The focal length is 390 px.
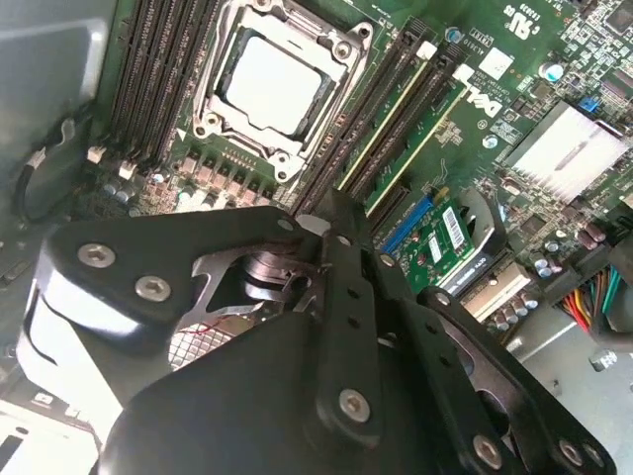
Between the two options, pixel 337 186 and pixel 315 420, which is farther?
pixel 337 186

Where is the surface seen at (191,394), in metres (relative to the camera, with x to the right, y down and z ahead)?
(-0.020, 0.025, 0.062)

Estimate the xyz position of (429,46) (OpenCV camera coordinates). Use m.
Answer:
(0.054, -0.089, 0.184)

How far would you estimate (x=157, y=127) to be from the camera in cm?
23.9

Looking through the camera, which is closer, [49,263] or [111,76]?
[49,263]

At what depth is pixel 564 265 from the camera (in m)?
0.258

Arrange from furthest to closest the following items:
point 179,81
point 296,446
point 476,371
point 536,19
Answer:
1. point 179,81
2. point 536,19
3. point 476,371
4. point 296,446

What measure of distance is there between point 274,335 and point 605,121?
0.743ft

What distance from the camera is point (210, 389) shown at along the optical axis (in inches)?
2.53

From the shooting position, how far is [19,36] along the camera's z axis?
15.8 cm

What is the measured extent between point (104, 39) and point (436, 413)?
0.788 ft

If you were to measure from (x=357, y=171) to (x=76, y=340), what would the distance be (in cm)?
19.0

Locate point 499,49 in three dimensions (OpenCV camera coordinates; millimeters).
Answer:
(94, -94, 197)

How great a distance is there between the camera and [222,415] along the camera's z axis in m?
0.061

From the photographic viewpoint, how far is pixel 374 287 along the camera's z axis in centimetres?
12.0

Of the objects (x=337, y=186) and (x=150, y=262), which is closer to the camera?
(x=150, y=262)

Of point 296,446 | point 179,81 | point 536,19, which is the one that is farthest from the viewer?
point 179,81

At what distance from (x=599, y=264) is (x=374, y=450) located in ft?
0.780

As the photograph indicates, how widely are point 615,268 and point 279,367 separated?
230 millimetres

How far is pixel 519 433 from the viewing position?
92 mm

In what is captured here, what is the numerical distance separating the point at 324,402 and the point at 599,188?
24.5 cm

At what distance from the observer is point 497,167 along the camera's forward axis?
23.2cm

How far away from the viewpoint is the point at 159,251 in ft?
0.276
